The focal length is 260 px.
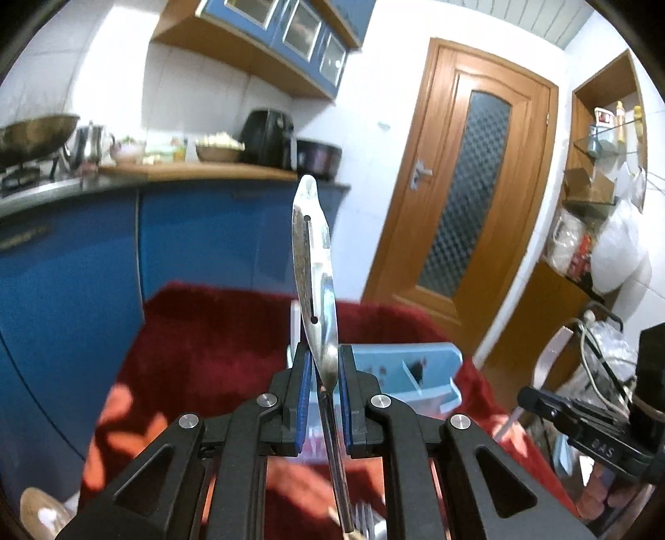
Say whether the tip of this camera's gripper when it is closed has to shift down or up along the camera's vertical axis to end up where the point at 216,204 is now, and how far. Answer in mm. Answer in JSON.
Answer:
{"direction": "up", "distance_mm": 248}

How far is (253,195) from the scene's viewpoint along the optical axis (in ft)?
2.473

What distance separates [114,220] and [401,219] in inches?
54.03

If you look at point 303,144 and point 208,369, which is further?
point 303,144

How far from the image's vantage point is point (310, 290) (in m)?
0.116

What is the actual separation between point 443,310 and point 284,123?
4.457ft

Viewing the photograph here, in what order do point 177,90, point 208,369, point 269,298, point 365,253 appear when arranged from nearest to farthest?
point 208,369 → point 269,298 → point 177,90 → point 365,253

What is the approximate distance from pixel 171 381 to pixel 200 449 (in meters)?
0.251

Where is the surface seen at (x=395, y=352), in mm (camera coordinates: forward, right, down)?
(250, 70, 70)

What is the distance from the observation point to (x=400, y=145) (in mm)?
1271

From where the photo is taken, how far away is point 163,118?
28.01 inches

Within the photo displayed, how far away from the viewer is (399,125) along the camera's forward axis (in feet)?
4.028

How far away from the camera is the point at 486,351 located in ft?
4.521

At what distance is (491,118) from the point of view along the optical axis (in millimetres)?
1003

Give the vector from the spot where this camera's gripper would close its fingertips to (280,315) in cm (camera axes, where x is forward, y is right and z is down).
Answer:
(31.1, -8.0, 1.9)

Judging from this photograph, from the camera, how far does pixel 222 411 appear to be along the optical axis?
0.811ft

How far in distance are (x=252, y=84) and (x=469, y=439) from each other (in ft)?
5.034

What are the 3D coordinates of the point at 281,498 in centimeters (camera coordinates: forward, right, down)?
(16.8, -4.1, 19.3)

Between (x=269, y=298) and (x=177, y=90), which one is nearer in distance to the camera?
(x=269, y=298)

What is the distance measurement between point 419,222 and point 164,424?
1460mm

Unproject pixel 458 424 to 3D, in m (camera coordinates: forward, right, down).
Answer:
(0.063, 0.040, 0.043)

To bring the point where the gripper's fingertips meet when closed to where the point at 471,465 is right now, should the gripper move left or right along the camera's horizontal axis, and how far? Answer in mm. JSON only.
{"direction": "right", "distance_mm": 39}

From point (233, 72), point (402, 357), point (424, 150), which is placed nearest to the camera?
point (402, 357)

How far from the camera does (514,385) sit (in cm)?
88.5

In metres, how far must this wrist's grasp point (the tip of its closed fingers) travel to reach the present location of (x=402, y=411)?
0.063

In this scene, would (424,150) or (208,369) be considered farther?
(424,150)

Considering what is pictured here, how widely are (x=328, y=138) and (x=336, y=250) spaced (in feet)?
2.373
